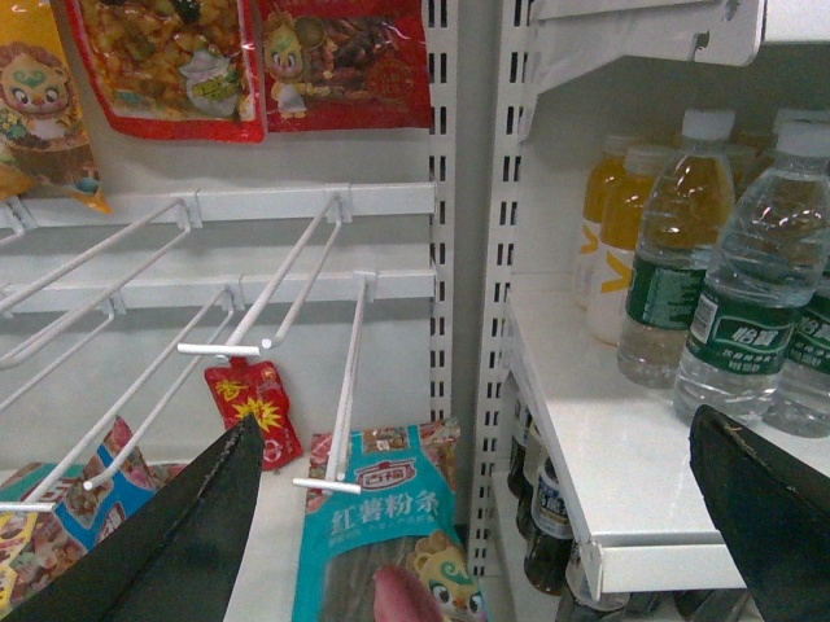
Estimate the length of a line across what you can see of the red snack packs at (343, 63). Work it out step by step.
Real span ≈ 13.9 cm
Edges: (263, 66), (426, 61)
Span in the image = sqrt((426 - 263)^2 + (66 - 61)^2) = 163 px
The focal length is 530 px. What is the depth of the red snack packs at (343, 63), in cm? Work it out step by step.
Depth = focal length * real span / span in the image = 530 * 13.9 / 163 = 45.2 cm
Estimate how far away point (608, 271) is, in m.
0.471
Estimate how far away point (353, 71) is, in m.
0.432
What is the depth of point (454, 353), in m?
0.672
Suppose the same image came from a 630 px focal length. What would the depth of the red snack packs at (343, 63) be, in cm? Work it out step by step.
Depth = focal length * real span / span in the image = 630 * 13.9 / 163 = 53.7 cm
